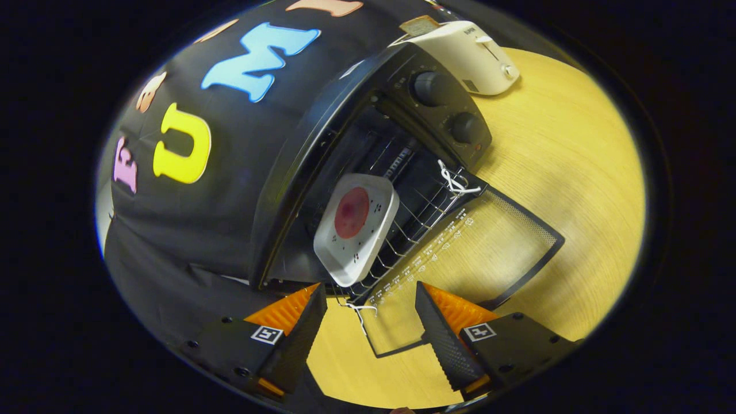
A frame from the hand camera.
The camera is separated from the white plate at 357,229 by 21.7 cm.
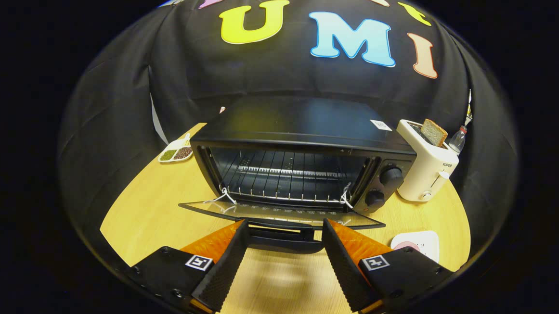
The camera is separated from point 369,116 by 24.9 cm.
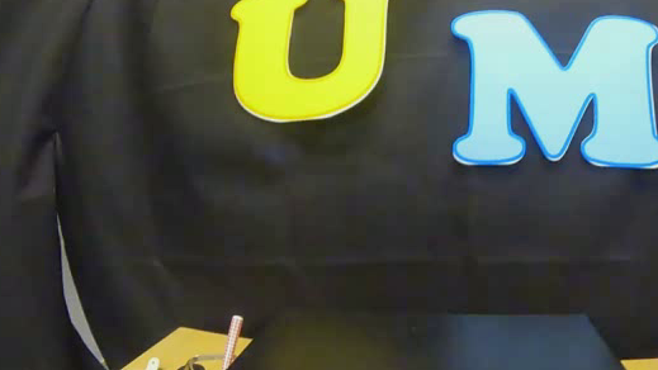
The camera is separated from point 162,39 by 78.2 cm.
